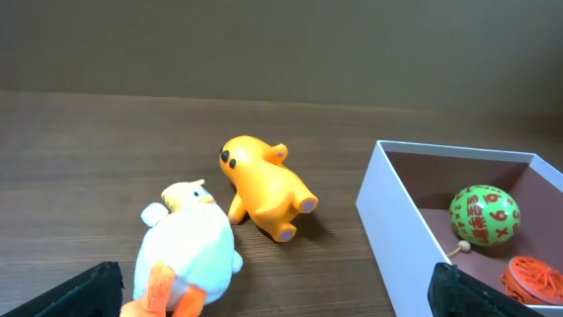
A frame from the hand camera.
The point at (x=262, y=190) is at a depth of 316 mm.
The depth of the point at (x=272, y=183) is 315 mm.
The distance of the point at (x=529, y=165) from the point at (x=208, y=232) is about 362 mm.
Out of the point at (x=49, y=183) and the point at (x=407, y=133), closest to the camera is the point at (x=49, y=183).
